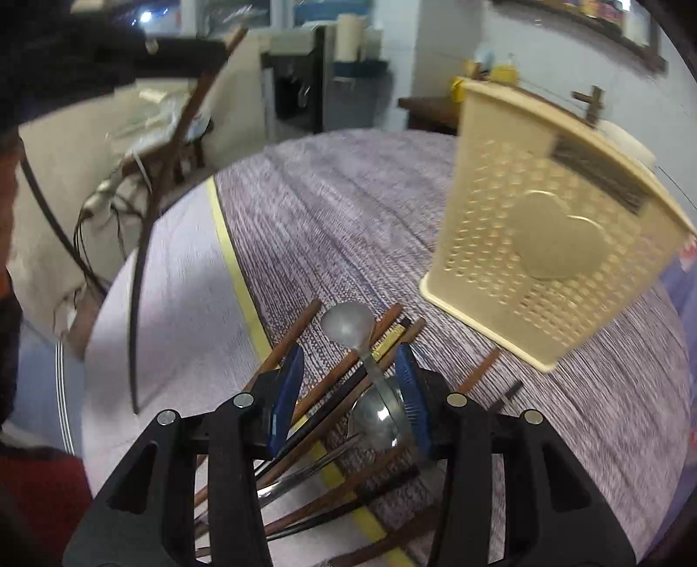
Of the point at 309,493 and the point at 437,369, which lies nearer to the camera? point at 309,493
Which is closer: the point at 510,102, the point at 326,191? point at 510,102
I'm wondering how far the point at 437,369 is from the point at 309,493. (in cm) Digits only. 11.3
what is distance between the point at 401,503 and the point at 399,328
(in cm) Digits only. 11.7
